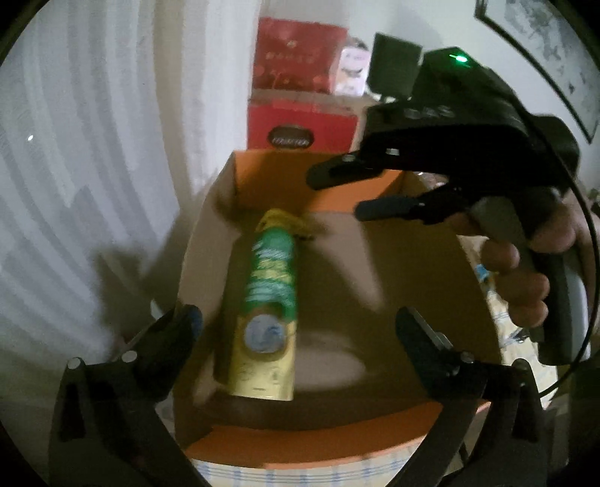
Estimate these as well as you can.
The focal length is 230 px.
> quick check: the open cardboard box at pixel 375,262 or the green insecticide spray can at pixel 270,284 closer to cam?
green insecticide spray can
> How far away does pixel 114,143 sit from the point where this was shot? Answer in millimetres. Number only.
179
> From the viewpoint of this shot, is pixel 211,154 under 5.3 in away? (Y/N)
N.
